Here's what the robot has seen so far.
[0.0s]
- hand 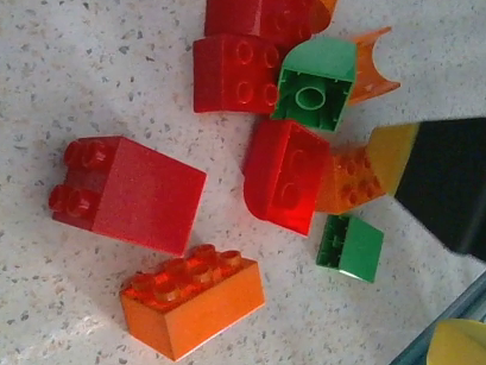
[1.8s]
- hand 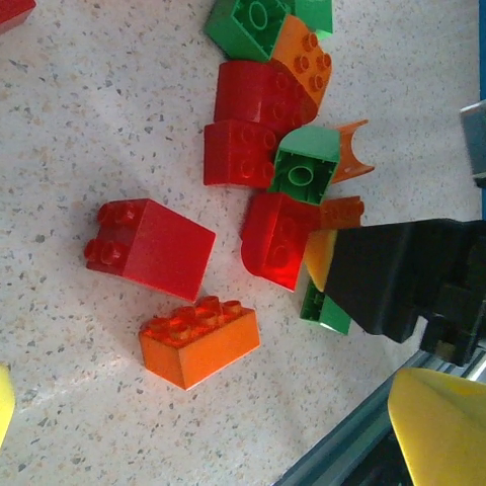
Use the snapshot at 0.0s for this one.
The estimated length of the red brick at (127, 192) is 4.8 cm.
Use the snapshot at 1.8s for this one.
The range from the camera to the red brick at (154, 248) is 15.2 cm.
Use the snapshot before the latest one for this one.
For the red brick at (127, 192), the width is 3.1 cm.
